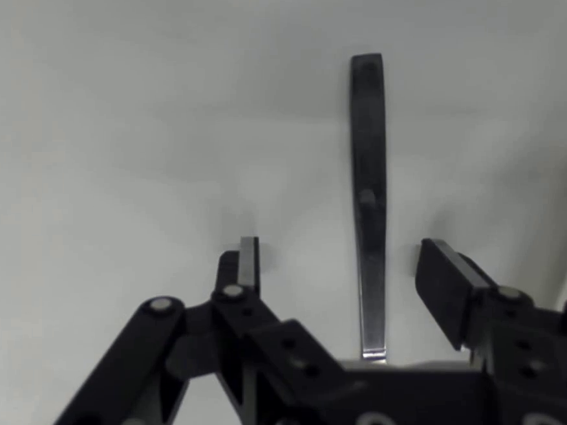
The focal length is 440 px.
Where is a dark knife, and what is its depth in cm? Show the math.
Pixel: (370, 169)
Endpoints: (353, 207), (386, 206)
Apparent span = sqrt((386 - 353)**2 + (207 - 206)**2) = 33 px
Physical span ~ 1.2 cm
Depth = focal length * physical span / apparent span = 440 * 1.2 / 33 = 16.0 cm
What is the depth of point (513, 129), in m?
0.15
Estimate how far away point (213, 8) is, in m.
0.14
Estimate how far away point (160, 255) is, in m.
0.16
